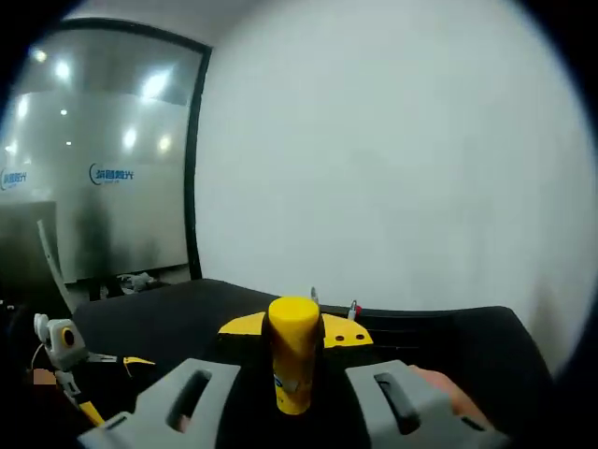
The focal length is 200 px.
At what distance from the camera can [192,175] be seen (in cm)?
91.0

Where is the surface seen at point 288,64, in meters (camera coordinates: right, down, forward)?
(-0.036, -0.608, 0.570)

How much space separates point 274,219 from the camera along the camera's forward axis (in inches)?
24.88

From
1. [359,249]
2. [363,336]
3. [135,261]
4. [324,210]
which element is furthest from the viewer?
[135,261]

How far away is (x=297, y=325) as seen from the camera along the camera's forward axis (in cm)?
9.6

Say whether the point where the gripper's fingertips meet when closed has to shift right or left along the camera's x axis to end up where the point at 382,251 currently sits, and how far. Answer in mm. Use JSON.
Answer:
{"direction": "right", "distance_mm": 197}

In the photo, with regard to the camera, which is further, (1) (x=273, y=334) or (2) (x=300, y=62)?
(2) (x=300, y=62)

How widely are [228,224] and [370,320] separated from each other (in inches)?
25.94

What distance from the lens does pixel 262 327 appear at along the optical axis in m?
0.089

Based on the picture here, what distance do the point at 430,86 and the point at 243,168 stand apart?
2.232ft

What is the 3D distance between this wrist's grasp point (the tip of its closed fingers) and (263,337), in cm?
5.4

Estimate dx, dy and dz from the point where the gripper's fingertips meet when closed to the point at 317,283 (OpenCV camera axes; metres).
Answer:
(0.045, 0.120, 0.432)

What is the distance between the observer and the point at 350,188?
0.490m

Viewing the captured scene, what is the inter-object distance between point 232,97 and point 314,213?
682 millimetres

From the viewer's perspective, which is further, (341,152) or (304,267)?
(304,267)

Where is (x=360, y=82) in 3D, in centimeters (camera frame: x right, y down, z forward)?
(18.0, -40.7, 44.3)

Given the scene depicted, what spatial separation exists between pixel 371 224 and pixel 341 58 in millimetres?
537

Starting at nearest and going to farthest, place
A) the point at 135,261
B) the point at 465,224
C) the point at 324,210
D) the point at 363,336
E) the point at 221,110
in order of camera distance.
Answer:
the point at 363,336
the point at 465,224
the point at 324,210
the point at 135,261
the point at 221,110

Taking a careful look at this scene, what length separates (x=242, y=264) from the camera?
73.2 centimetres

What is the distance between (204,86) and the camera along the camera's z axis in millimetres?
908

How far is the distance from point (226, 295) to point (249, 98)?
77.8 cm

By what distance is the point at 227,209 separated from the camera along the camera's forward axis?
764mm

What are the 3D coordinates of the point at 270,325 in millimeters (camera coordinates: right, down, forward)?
(-15, 57, 101)

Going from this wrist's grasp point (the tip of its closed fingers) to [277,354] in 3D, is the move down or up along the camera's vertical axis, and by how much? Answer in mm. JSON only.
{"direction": "down", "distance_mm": 24}

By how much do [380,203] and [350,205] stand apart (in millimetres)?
79

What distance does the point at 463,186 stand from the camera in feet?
1.078

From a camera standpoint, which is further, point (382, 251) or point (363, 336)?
point (382, 251)
